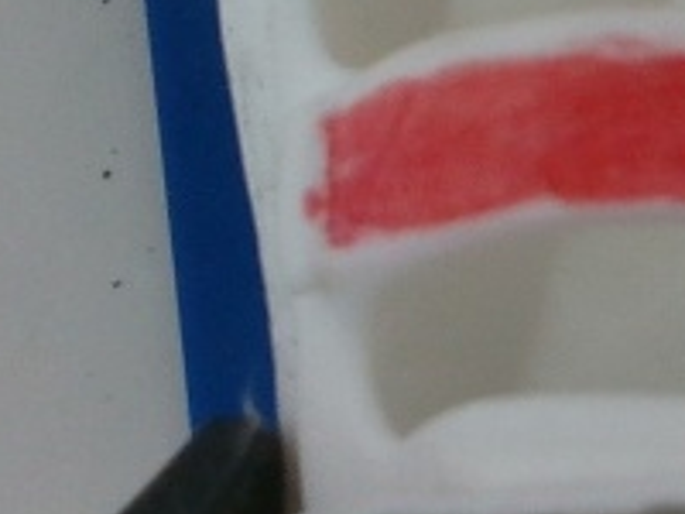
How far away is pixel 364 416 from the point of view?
9.0 centimetres

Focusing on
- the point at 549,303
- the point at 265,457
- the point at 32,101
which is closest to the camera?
the point at 549,303

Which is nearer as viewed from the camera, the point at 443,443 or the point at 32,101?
the point at 443,443

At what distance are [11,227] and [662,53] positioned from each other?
0.11 m

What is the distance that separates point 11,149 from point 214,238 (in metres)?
0.02

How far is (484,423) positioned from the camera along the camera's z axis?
0.09 m

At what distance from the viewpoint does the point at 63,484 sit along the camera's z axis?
191 mm

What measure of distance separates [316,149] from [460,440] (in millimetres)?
19

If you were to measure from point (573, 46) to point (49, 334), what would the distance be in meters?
0.11

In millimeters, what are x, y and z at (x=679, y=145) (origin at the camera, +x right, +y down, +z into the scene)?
(19, -6, 84)

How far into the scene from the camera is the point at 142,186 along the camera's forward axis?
175 mm

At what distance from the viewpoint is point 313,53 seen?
0.09 meters

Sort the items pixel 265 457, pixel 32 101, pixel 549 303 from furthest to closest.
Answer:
pixel 32 101 > pixel 265 457 > pixel 549 303

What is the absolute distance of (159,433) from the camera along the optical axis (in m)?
0.19

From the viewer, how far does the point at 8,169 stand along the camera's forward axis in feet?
0.57

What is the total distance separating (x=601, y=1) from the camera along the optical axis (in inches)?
3.49

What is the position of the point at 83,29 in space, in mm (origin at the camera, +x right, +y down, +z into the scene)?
(-27, -24, 167)

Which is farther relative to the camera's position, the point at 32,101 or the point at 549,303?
the point at 32,101

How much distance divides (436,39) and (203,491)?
3.4 centimetres

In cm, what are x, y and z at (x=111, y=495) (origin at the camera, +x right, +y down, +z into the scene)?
(-2.7, 2.8, 19.1)

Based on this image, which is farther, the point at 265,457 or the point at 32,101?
the point at 32,101

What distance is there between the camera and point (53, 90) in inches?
6.70
